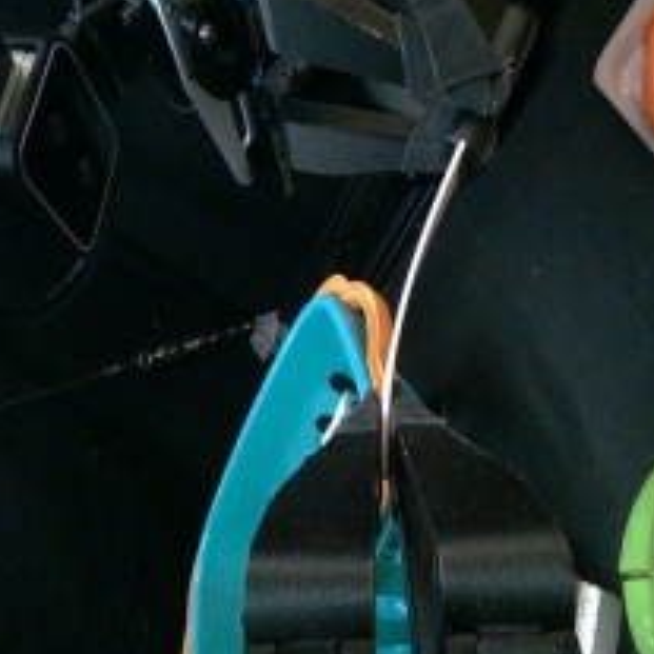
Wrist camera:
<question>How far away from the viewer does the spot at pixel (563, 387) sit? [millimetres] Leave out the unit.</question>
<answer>331</answer>
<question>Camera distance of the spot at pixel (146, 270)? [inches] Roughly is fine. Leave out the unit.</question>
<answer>28</answer>
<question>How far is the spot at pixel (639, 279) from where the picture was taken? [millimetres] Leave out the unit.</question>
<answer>306</answer>
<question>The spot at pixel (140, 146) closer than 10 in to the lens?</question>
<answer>no</answer>
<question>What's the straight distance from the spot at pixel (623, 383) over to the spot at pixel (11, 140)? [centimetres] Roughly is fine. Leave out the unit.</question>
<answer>33</answer>
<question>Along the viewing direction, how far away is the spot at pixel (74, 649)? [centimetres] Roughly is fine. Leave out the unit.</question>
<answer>44</answer>
